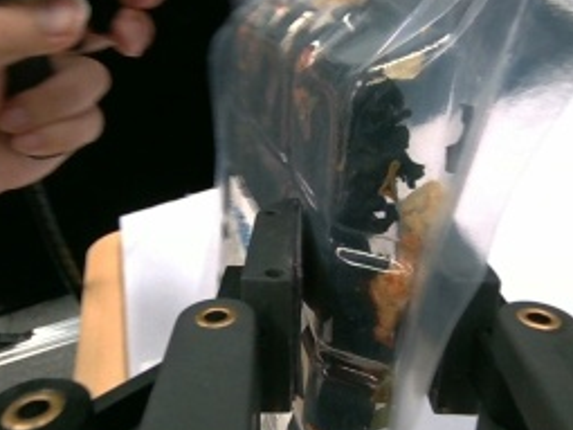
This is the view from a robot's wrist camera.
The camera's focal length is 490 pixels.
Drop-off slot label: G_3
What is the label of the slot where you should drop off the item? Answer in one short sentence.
The drop-off slot is labelled G_3.
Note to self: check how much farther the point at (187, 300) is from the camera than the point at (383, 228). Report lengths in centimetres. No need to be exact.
24
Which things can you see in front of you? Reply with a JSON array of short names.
["clear plastic bag with dark and orange-brown contents", "black gripper fingers", "human hand", "white sheet", "light brown board"]
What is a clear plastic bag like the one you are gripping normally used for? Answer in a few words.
Holding and packaging things
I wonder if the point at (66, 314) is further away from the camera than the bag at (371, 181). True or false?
True.
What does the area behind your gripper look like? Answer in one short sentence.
There are white sheets and a light brown board, with a very dark area at the upper left.
